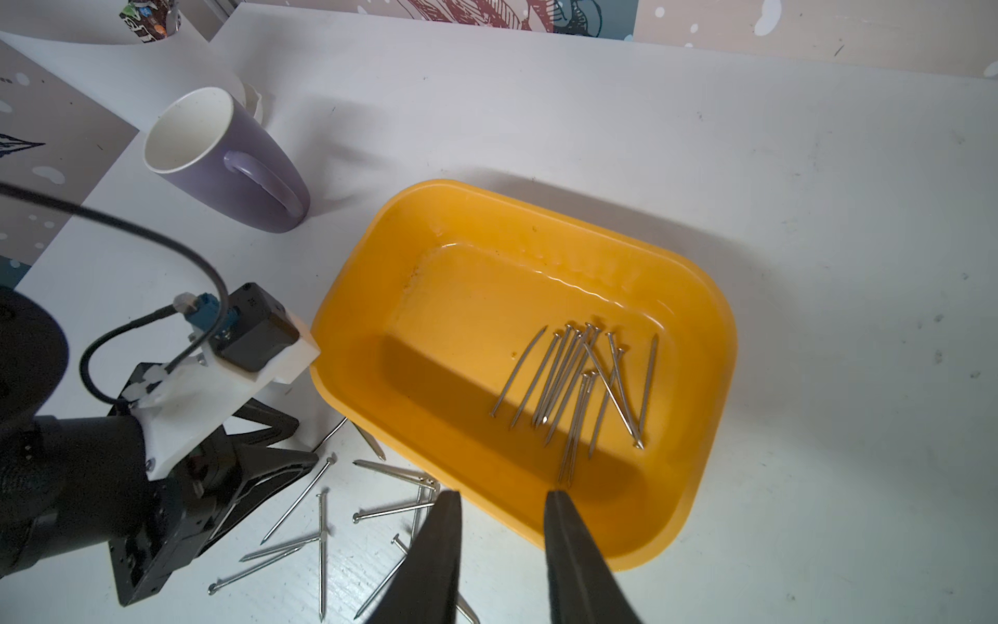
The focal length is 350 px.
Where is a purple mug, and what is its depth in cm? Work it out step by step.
Location: (213, 152)
Edge pixels: (207, 205), (259, 124)
Apparent size = √((259 − 207)² + (205 − 124)²) = 96 px
Actual size ≈ 7.5 cm
Depth = focal length × actual size / apparent size = 350 × 7.5 / 96 = 27.3 cm
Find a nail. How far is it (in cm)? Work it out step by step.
Location: (546, 326)
Edge pixels: (489, 415), (542, 327)
Apparent size = √((542 − 489)² + (415 − 327)²) = 103 px
Actual size ≈ 7.2 cm
Depth = focal length × actual size / apparent size = 350 × 7.2 / 103 = 24.5 cm
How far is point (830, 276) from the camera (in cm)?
24.6
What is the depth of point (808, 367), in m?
0.230
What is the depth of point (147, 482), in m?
0.173
